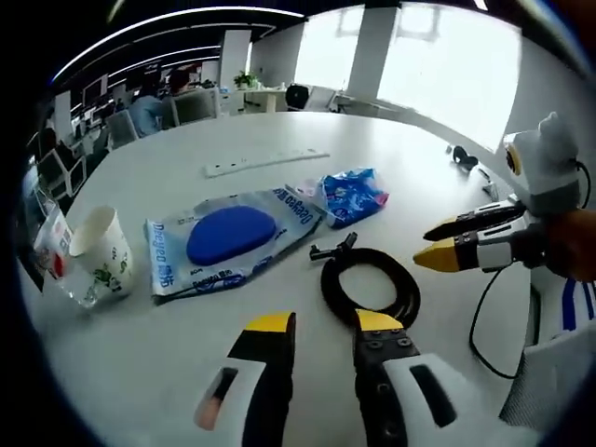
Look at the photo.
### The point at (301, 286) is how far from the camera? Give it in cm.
It's about 19.2 centimetres away.

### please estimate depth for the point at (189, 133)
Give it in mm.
Somewhere near 529 millimetres.

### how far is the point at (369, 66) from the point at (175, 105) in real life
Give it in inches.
They're about 102.5 inches apart.

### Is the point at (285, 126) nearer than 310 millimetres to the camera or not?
No.

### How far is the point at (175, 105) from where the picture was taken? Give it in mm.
I'd say 1091 millimetres.

